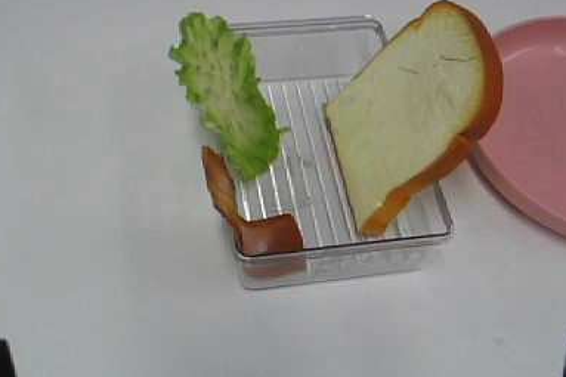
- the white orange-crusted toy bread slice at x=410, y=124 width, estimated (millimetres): 134
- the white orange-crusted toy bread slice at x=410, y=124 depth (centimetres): 45
